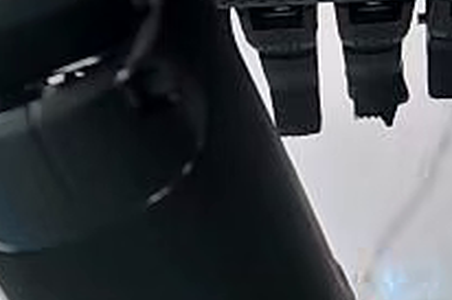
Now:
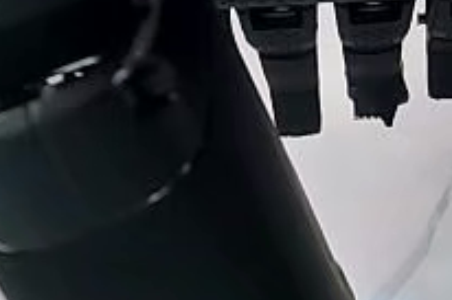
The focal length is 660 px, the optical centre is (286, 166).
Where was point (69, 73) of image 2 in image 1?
on the gripper
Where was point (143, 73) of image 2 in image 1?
on the gripper
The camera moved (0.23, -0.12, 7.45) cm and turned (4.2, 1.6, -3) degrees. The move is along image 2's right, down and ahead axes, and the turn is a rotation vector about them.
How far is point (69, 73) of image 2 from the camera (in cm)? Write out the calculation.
Same point in image 1: it moves with the camera, so can't triangulate
Depth by eye ≈ 5.7 cm
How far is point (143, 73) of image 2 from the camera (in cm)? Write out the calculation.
Same point in image 1: it moves with the camera, so can't triangulate
Depth by eye ≈ 5.7 cm
